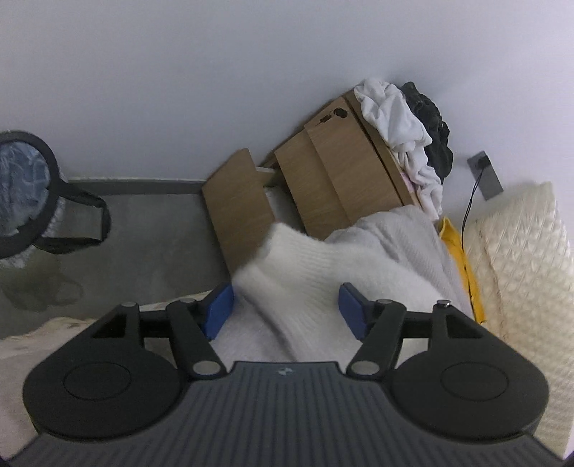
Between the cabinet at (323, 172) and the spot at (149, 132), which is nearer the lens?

The spot at (149, 132).

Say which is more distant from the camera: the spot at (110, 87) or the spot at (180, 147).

The spot at (180, 147).

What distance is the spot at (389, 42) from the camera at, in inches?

About 19.8 in.

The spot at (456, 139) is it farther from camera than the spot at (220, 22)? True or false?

True.

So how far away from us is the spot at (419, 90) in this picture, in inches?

About 29.7 in.

